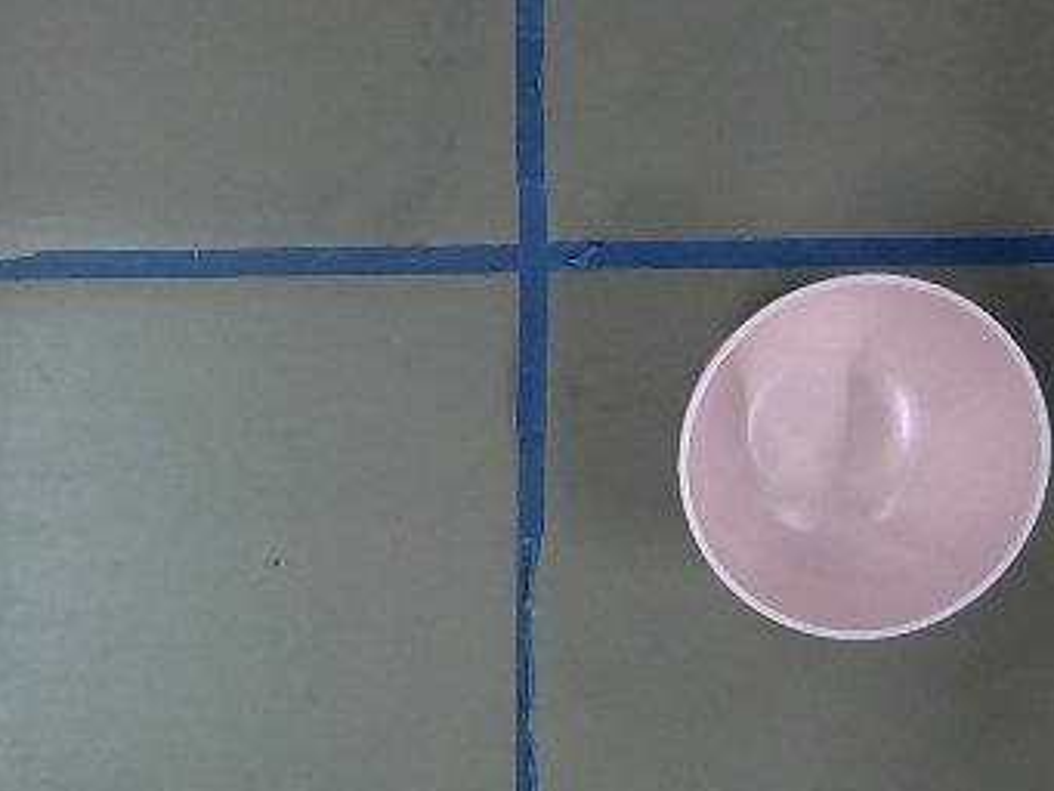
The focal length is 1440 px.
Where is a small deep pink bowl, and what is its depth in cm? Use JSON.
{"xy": [863, 458], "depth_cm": 51.5}
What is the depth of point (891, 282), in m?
0.45
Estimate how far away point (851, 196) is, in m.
0.51
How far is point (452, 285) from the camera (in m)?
0.51
